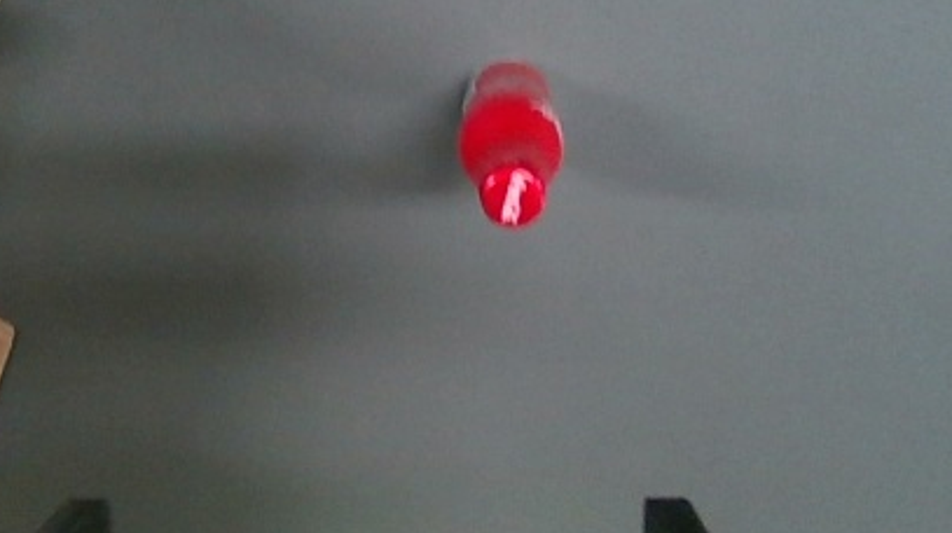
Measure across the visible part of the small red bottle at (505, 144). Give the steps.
Physical size: about 4.9 cm
Edge pixels: (459, 144), (562, 144)
Size in the image = 562 - 459 = 103 px
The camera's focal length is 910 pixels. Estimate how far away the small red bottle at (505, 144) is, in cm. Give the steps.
Depth = focal length * physical size / size in the image = 910 * 4.9 / 103 = 43.3 cm
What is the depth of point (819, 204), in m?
0.56
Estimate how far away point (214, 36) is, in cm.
55.1
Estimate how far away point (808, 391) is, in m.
0.61
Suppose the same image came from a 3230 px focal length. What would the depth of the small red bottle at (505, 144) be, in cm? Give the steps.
Depth = focal length * physical size / size in the image = 3230 * 4.9 / 103 = 153.7 cm
